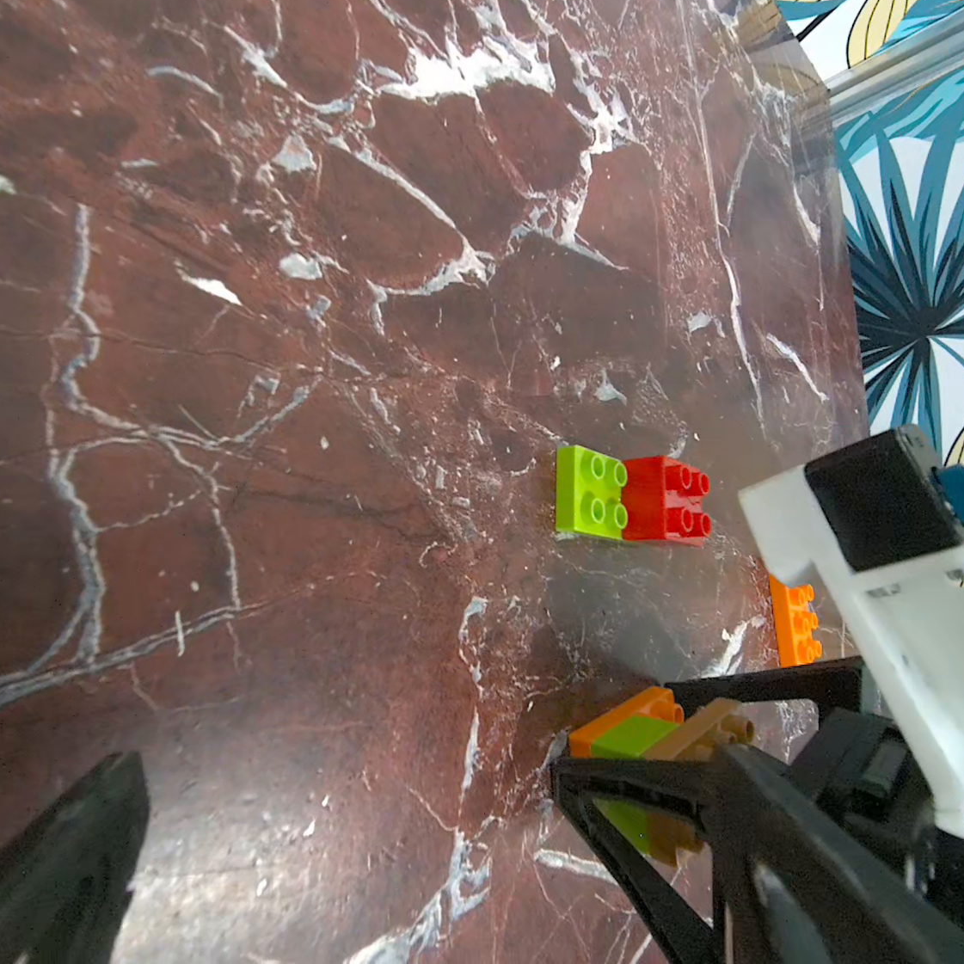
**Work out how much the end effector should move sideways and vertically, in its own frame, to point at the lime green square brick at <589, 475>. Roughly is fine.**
6 cm to the right and 2 cm down.

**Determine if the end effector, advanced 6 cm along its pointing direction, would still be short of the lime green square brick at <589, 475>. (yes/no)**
Yes.

